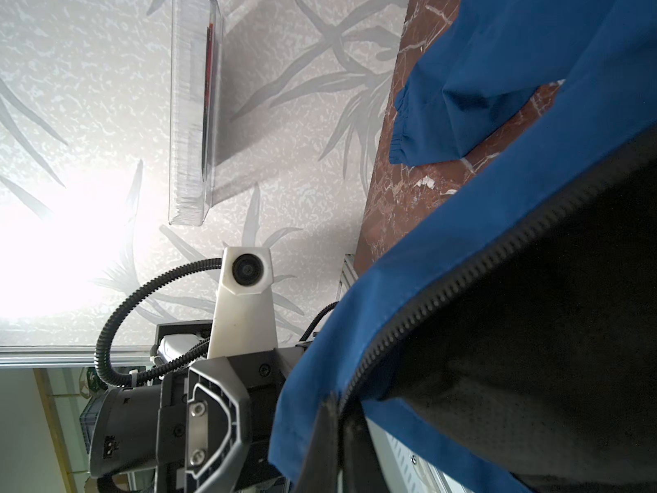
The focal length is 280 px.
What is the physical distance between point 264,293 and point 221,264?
0.036 metres

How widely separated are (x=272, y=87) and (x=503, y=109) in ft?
1.507

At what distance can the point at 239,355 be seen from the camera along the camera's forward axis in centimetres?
18.4

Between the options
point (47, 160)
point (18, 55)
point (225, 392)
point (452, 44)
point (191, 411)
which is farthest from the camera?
point (47, 160)

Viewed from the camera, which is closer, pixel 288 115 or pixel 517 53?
pixel 517 53

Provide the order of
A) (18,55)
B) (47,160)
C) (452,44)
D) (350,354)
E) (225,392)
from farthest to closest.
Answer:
(47,160)
(18,55)
(452,44)
(225,392)
(350,354)

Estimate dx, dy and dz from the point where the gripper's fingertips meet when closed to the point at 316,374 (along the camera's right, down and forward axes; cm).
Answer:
(-0.6, -0.8, 0.5)

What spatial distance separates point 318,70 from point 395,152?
26.2cm

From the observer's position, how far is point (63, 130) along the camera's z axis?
0.534 metres

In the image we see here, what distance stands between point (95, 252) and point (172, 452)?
637mm

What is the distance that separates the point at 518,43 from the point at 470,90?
5.8 centimetres

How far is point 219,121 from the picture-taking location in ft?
1.896

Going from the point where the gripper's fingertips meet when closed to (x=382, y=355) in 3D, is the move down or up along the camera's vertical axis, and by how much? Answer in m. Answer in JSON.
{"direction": "up", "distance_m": 0.023}

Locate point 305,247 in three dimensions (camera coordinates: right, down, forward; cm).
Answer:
(-5.9, 0.3, 71.5)

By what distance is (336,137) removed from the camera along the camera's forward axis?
0.631m

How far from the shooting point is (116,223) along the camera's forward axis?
0.611 metres

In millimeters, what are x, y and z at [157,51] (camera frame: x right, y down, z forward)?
(-312, -333, 517)

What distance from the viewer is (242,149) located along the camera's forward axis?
23.83 inches

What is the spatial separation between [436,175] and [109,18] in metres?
0.602

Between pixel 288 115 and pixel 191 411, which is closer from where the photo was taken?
pixel 191 411

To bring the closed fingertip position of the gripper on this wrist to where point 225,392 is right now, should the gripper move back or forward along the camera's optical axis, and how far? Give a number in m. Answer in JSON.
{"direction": "forward", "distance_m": 0.030}

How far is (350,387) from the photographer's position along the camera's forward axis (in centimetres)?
8.3

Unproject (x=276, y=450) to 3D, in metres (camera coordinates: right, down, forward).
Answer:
(-0.019, 0.070, 0.102)

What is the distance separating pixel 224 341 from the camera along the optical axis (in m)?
0.194

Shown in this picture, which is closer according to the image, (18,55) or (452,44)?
(452,44)

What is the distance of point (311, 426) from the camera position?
9.4cm

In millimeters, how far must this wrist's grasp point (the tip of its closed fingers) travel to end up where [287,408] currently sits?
18
